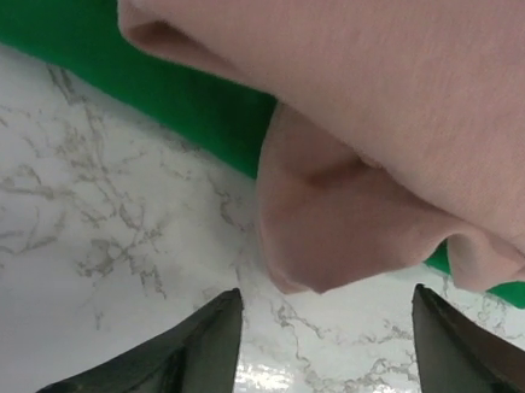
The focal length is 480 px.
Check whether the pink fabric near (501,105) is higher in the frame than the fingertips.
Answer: Yes.
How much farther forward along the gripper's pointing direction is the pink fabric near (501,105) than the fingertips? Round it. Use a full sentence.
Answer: The pink fabric lies ahead of the gripper tips, along the gripper axis, by 0.02m.
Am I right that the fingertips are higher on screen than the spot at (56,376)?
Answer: Yes.
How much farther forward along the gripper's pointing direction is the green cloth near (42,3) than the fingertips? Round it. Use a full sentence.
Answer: The green cloth lies ahead of the gripper tips, along the gripper axis, by 0.05m.
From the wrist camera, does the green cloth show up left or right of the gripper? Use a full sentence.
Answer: To center on the green cloth, the arm must translate left.
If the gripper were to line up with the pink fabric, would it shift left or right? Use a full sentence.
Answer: Relative to the gripper, the pink fabric is on the right.
